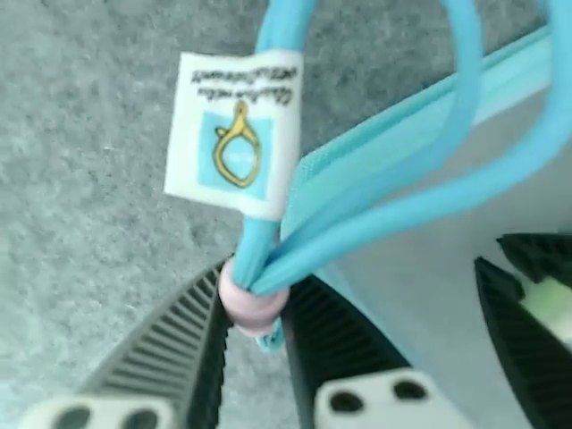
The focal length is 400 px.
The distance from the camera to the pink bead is 10.4 cm.
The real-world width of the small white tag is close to 2.8 cm.
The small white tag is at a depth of 8.6 cm.
